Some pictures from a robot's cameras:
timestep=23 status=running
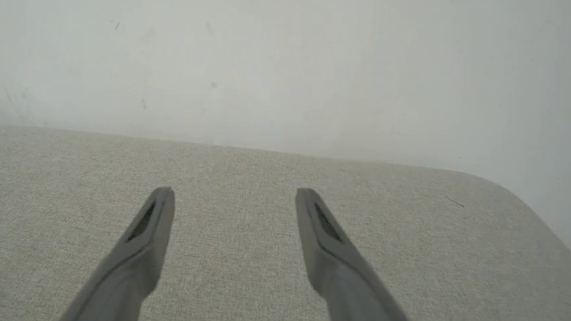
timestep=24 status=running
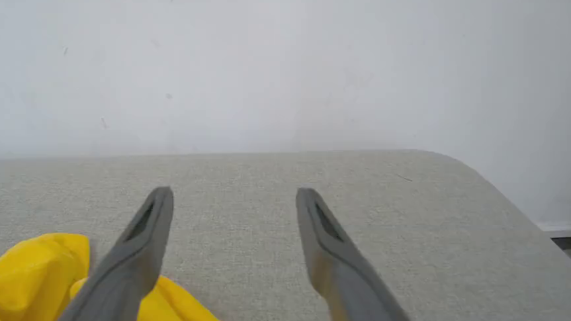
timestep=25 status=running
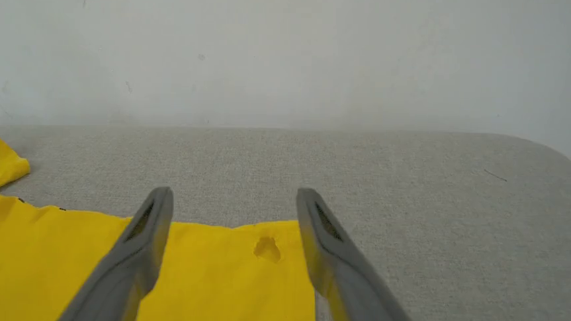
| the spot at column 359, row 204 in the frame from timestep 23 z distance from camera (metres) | 0.381 |
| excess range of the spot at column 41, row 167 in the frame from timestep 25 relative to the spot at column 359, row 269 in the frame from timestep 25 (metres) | 0.228 |
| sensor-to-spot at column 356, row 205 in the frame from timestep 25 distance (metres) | 0.294 |
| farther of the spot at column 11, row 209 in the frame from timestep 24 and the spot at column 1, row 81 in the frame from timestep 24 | spot at column 1, row 81 in the frame from timestep 24 |
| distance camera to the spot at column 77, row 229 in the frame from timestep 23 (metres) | 0.267 |
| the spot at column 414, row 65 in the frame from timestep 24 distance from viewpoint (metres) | 0.558 |
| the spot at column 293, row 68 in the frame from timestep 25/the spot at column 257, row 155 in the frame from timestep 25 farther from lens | spot at column 293, row 68 in the frame from timestep 25 |
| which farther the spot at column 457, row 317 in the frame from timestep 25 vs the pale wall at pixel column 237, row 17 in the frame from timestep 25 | pale wall at pixel column 237, row 17 in the frame from timestep 25 |
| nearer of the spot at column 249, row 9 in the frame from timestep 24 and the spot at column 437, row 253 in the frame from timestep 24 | spot at column 437, row 253 in the frame from timestep 24 |
